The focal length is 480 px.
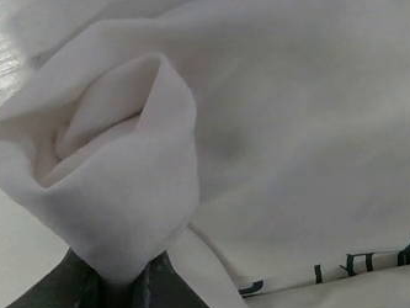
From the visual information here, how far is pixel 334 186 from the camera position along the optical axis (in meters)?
0.17

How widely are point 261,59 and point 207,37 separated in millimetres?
17

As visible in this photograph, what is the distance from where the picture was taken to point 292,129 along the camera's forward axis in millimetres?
146

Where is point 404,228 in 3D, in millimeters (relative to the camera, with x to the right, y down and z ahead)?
(73, 28, 186)

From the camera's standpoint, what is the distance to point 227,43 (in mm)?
123

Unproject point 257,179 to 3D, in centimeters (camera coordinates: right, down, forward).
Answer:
(1.6, 0.8, 15.6)

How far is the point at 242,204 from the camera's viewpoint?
6.38 inches

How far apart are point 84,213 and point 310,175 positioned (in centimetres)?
7.8

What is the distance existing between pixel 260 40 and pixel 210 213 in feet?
0.21

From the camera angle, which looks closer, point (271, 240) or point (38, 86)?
point (38, 86)

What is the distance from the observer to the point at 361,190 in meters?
0.17

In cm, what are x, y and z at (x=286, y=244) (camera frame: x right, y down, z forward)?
(2.9, 3.3, 17.9)

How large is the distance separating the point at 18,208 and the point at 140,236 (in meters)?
0.05

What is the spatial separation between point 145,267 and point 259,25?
0.210 feet

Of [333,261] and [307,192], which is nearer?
[307,192]

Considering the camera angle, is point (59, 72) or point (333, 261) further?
point (333, 261)

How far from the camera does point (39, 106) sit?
0.12 m

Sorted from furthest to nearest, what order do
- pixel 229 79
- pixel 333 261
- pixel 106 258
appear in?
pixel 333 261, pixel 229 79, pixel 106 258

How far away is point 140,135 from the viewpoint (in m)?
0.12

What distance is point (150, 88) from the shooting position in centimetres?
12.5

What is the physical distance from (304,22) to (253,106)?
2.7 centimetres

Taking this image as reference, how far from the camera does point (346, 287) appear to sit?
200 mm

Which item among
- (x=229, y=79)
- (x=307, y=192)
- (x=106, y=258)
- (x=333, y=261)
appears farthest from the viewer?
(x=333, y=261)
